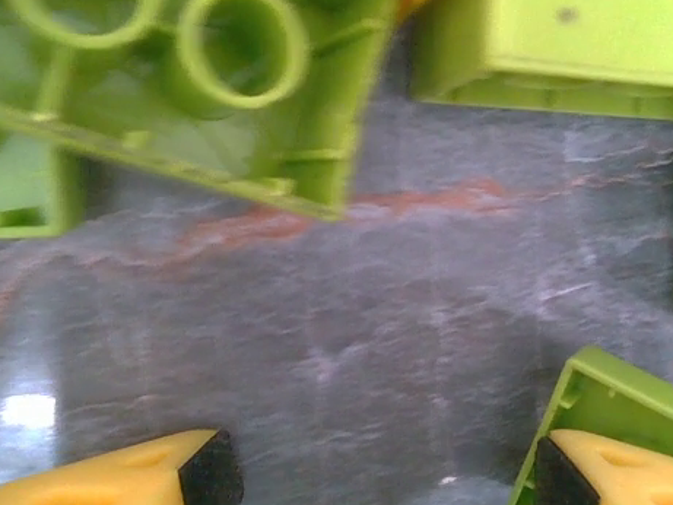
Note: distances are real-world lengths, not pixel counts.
The distance from point <551, 155> to point <463, 459> is 6 cm.
The actual distance between point <79, 378> and point <159, 35> is close to 5 cm.
The distance between the lens and point <108, 391> is 9 cm.
Measured from the camera, point <532, 203> is 10 cm away.
